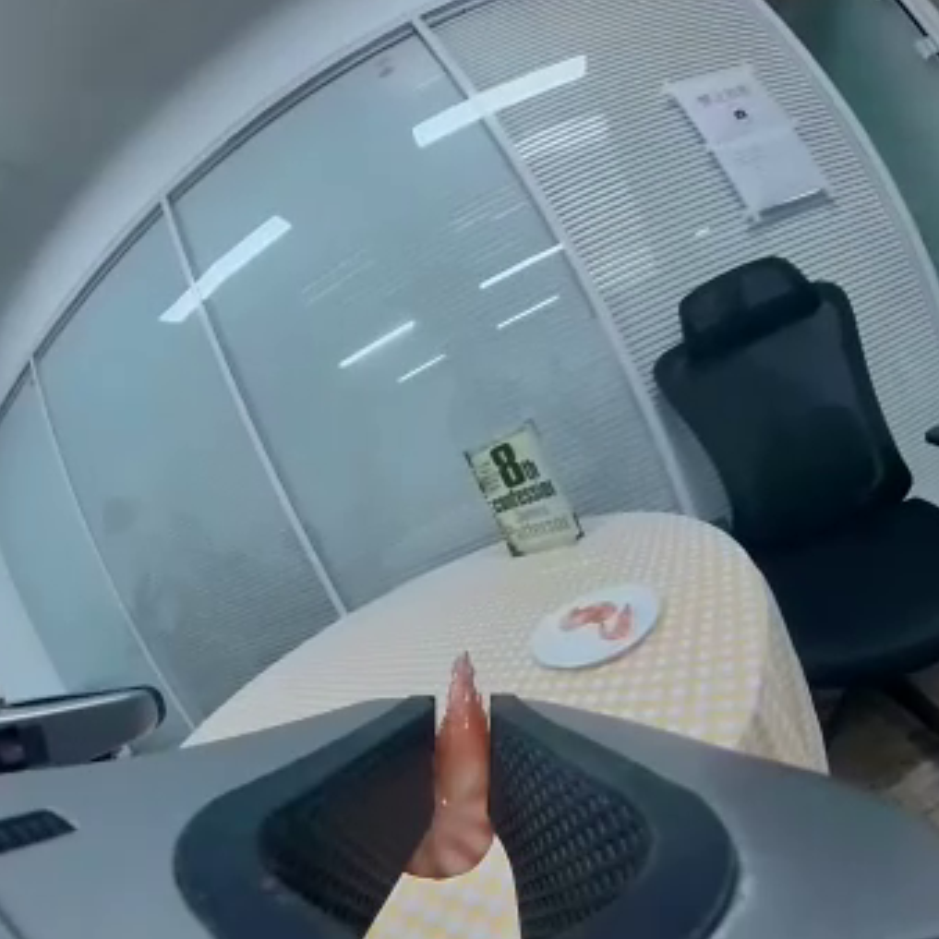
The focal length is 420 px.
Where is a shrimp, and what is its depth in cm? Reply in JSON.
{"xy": [461, 832], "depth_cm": 9.5}
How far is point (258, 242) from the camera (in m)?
1.152
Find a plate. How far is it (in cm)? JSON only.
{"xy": [571, 635], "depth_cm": 45.5}
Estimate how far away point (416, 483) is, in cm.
119.0
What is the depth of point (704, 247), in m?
0.933
